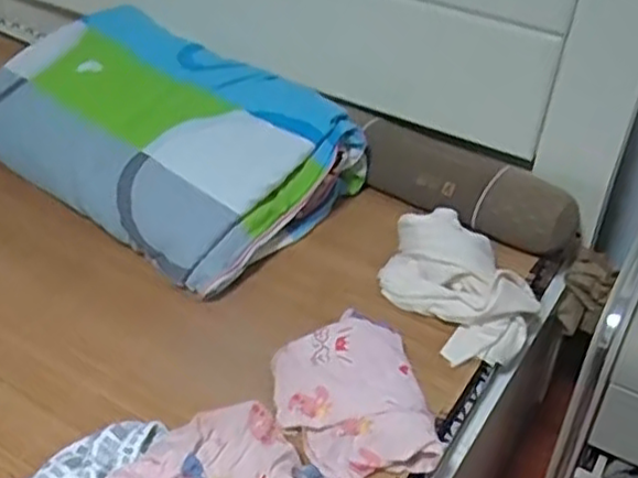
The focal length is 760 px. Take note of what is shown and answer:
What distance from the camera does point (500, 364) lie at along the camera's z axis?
3.160 feet

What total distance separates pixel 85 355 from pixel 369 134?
525 millimetres

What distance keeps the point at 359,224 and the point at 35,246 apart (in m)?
0.450

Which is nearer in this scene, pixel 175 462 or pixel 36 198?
pixel 175 462

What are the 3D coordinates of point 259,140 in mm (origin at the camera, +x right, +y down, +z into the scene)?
(-85, -141, 1088)

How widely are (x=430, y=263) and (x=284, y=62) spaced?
0.651 meters

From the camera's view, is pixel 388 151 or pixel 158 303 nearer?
pixel 158 303

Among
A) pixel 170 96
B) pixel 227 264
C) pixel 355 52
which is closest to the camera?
pixel 227 264

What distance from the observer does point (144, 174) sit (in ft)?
3.427

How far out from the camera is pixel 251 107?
110.0cm

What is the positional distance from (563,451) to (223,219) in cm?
61.6

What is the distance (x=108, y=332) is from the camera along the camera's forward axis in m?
0.934

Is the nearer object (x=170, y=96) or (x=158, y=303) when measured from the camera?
(x=158, y=303)

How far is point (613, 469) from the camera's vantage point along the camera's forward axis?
1.059 meters

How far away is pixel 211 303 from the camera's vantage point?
3.252ft

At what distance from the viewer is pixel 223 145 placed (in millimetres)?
1109

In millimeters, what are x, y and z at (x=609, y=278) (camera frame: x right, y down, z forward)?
(447, 60, 1146)

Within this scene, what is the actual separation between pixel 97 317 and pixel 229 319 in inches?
6.34

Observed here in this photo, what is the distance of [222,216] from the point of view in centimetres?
102.3

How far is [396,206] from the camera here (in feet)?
3.836

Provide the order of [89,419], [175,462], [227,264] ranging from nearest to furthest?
[175,462], [89,419], [227,264]

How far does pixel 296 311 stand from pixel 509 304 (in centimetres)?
27.7

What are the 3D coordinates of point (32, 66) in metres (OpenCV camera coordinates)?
(-0.458, -0.276, 1.234)
